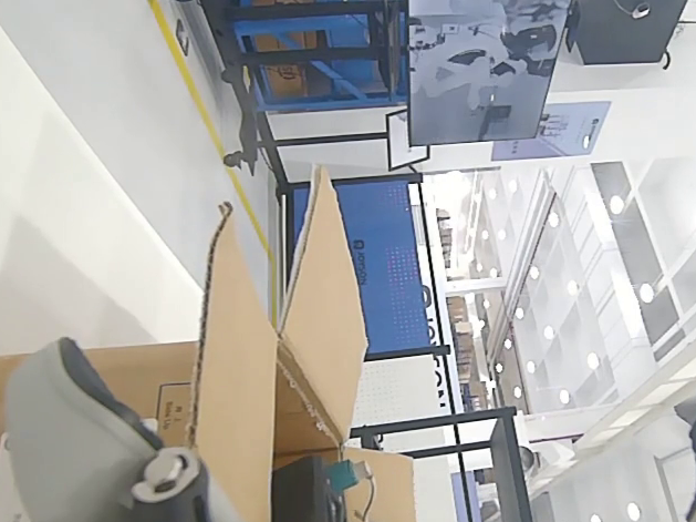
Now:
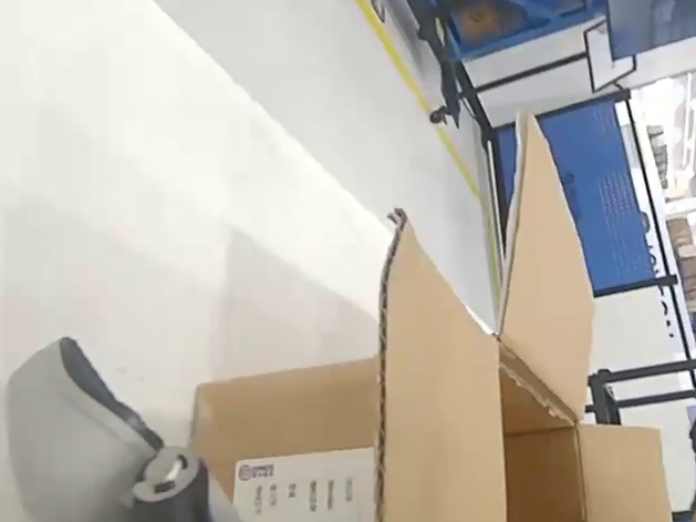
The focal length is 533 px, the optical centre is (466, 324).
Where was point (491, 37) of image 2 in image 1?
[298, 97]
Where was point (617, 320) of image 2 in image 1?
[393, 383]
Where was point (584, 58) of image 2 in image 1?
[384, 137]
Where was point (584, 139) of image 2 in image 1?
[377, 210]
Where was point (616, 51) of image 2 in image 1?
[413, 138]
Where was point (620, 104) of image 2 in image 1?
[412, 186]
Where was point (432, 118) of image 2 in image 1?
[225, 160]
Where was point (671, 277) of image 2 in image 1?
[445, 347]
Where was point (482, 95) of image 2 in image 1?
[282, 149]
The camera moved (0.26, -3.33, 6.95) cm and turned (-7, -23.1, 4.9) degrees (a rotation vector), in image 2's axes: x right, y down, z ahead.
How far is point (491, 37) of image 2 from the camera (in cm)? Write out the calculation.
Match in image 1: (298, 97)
Lens distortion: small
With the camera's turn undone = (298, 97) rotated by (7, 23.1, -4.9) degrees = (493, 35)
Parallax in x = 493 - 491 = 2 px, too small to triangulate
Depth by eye: about 318.3 cm
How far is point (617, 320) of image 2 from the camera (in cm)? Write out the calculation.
Match in image 1: (393, 383)
Lens distortion: small
With the camera's turn undone = (393, 383) rotated by (7, 23.1, -4.9) degrees = (614, 314)
Parallax in y = 314 - 320 = -6 px, too small to triangulate
Depth by eye: about 338.1 cm
